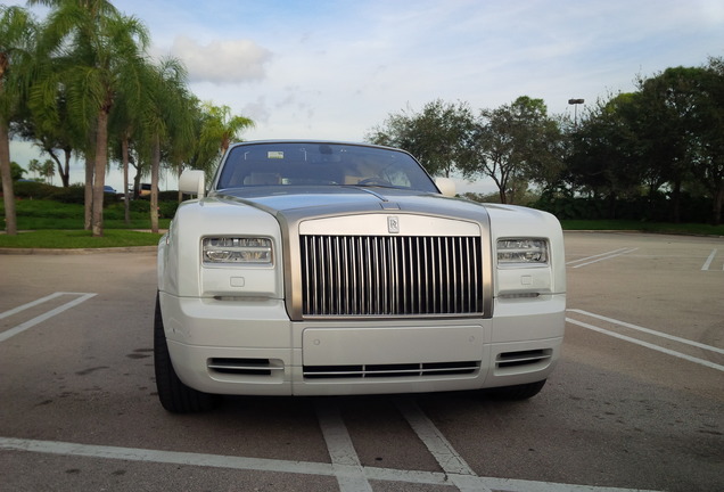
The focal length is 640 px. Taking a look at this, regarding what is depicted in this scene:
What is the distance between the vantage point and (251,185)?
15.7ft

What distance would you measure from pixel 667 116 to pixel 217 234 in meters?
39.4

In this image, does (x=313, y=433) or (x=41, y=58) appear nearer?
(x=313, y=433)

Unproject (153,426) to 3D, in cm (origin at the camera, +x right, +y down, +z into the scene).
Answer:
(-118, 102, 363)

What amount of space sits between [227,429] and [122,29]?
18.5m

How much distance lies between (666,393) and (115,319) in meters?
5.57

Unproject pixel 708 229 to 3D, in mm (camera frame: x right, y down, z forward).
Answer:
(19489, -928, 36188)

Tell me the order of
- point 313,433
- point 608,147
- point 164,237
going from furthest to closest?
point 608,147 > point 164,237 > point 313,433

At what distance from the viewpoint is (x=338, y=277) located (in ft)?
10.4

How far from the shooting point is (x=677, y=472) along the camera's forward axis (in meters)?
3.05

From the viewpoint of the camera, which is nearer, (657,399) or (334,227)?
(334,227)

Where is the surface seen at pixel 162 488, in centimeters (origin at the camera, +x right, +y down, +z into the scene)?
(-87, 106, 281)

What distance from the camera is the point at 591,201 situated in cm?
4656

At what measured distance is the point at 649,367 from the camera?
5.31 metres

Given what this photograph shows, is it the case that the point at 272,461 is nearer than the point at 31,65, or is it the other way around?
the point at 272,461

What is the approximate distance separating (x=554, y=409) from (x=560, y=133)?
146ft

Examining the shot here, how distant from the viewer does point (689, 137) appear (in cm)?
3641

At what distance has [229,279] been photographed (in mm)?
3184

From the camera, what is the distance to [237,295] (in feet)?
10.5

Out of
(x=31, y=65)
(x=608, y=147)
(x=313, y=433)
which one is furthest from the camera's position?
(x=608, y=147)

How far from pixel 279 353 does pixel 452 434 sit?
1121mm

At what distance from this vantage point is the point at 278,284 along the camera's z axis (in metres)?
3.17

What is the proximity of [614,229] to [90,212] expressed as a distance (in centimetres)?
2971
